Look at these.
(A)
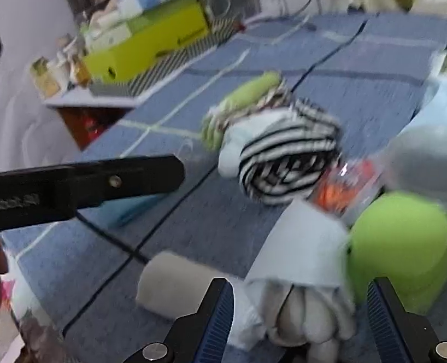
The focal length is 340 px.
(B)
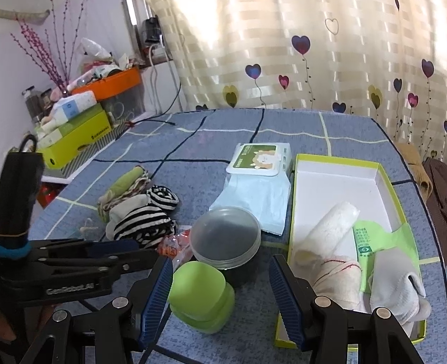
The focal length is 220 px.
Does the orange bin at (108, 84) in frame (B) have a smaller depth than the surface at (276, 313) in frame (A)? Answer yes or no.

no

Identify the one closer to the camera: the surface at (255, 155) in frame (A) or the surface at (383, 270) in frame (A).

surface at (383, 270) in frame (A)

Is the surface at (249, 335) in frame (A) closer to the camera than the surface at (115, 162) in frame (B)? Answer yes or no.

yes

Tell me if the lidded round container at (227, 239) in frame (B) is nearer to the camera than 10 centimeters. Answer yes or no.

no

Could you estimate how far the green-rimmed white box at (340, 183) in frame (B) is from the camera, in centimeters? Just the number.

31.5

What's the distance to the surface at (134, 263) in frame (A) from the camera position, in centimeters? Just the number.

27.6

